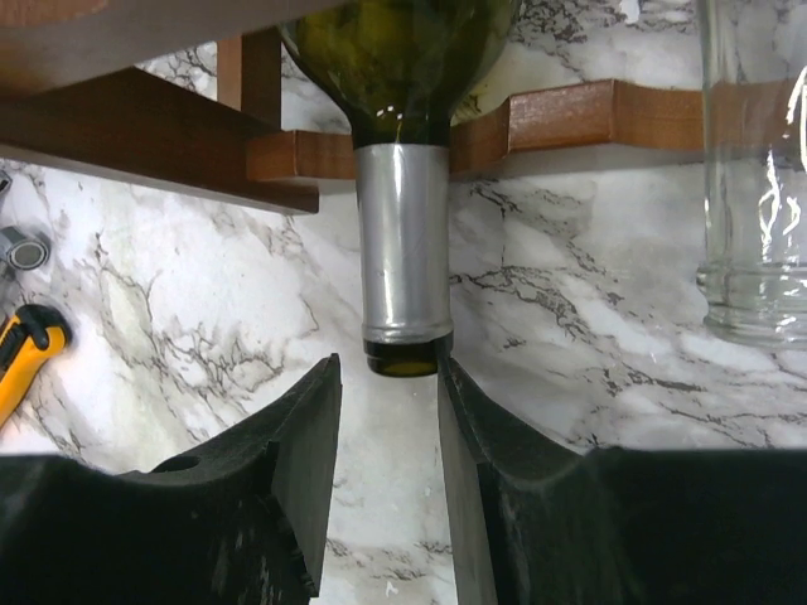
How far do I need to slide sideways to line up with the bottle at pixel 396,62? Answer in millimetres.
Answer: 3 mm right
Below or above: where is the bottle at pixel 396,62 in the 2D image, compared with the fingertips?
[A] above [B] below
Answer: [A]
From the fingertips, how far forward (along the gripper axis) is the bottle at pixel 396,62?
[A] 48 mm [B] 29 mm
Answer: [A]
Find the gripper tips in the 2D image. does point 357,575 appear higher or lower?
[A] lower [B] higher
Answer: [A]
